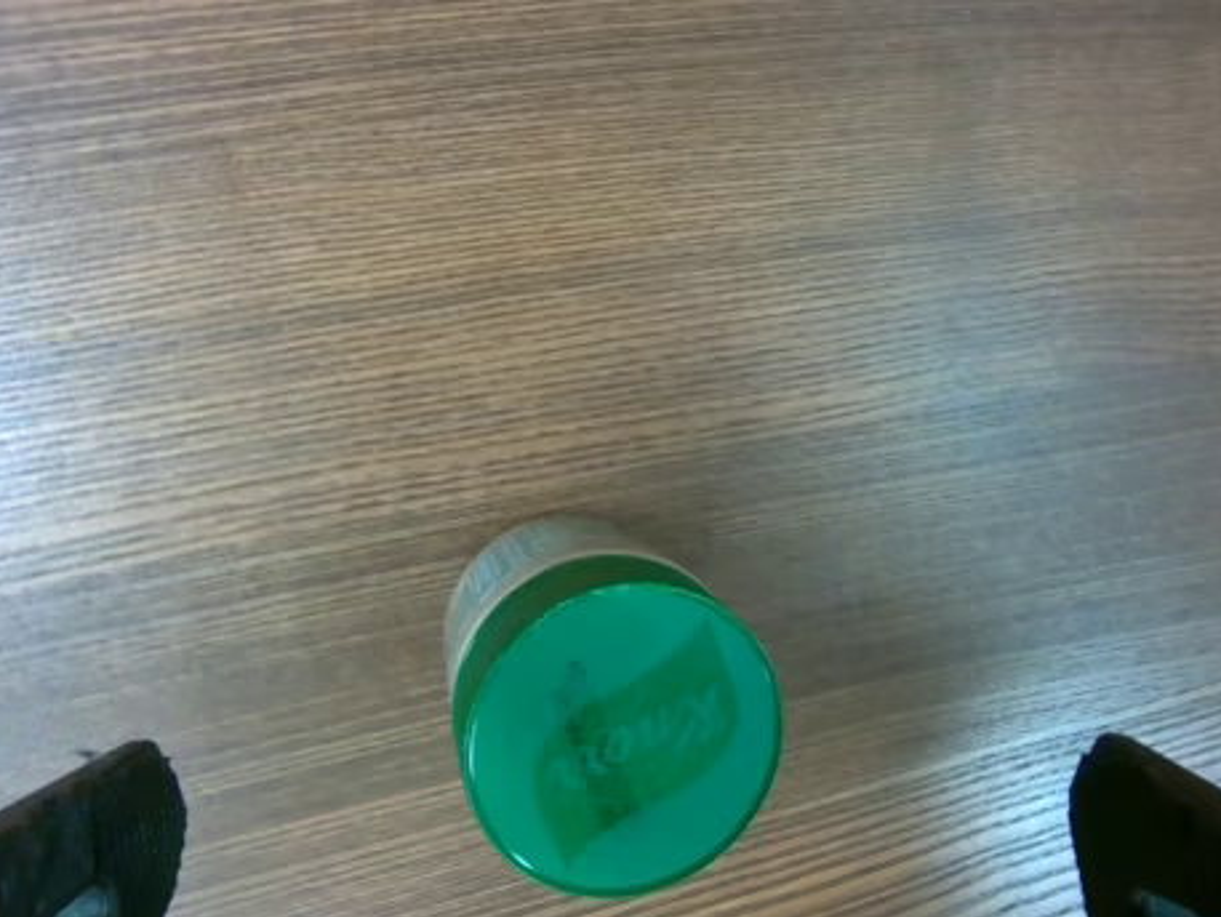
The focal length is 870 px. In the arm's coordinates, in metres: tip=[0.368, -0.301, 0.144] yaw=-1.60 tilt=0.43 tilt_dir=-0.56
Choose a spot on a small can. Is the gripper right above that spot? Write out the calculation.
Small can: pixel (609, 667)
Spot straight below the gripper: (538, 625)
Gap right in the image ≈ 0.013 m
Gap up in the image ≈ -0.009 m
Image right, in the arm's axes = (cos(yaw), sin(yaw)) = (cos(-1.60), sin(-1.60)) = (-0.029, -1.000)
Image up, in the arm's axes = (-sin(yaw), cos(yaw)) = (1.000, -0.029)
Move = gap right × image right + gap up × image up = 0.013 × (-0.029, -1.000) + (-0.009) × (1.000, -0.029) = (-0.009, -0.013) m
New position = tip + move = (0.368, -0.301) + (-0.009, -0.013) = (0.359, -0.314) m
Distance to move = √((-0.009)² + (-0.013)²) = 0.016 m
Lined up (within 0.02 m)? 0.016 < 0.02, so yes
